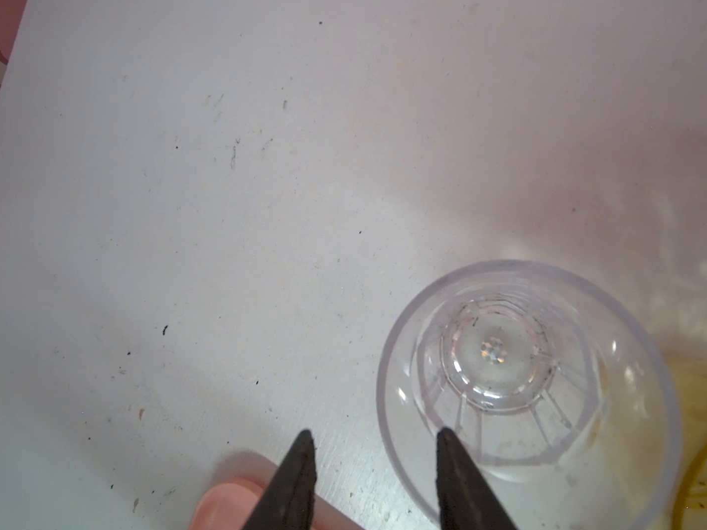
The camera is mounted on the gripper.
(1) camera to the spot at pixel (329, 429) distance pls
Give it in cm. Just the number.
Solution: 21.7
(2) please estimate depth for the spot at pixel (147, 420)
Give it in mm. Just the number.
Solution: 272
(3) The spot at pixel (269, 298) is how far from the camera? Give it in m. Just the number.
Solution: 0.238
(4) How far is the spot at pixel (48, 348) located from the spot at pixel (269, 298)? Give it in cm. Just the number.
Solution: 23.3
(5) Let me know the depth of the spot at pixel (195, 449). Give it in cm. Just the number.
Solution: 25.4
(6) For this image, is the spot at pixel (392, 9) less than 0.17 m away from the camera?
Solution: No
